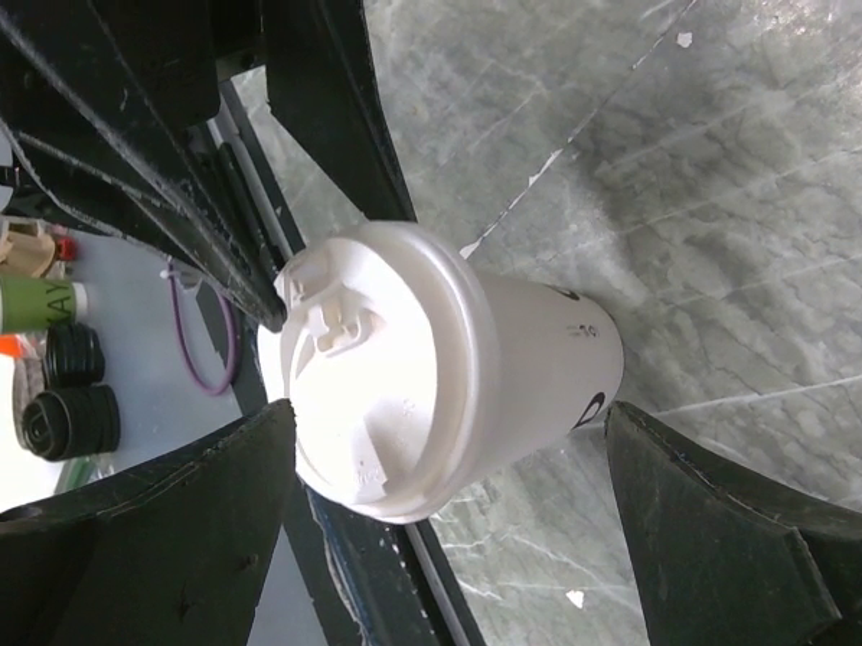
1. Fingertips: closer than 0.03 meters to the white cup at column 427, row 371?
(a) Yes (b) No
a
